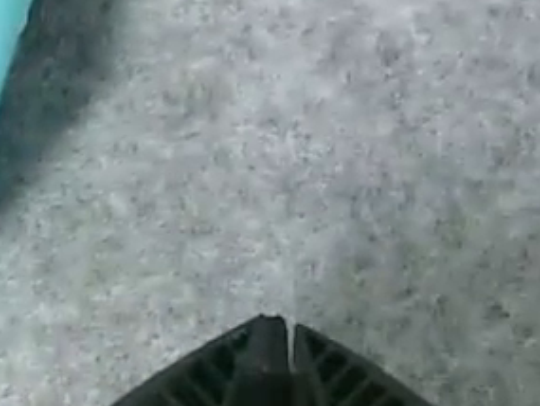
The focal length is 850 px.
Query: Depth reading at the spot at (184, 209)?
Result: approx. 6.1 inches
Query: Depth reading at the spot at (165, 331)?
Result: approx. 6.0 inches
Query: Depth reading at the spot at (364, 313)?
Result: approx. 5.8 inches
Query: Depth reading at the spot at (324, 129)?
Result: approx. 6.1 inches
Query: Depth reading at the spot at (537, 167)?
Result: approx. 5.8 inches
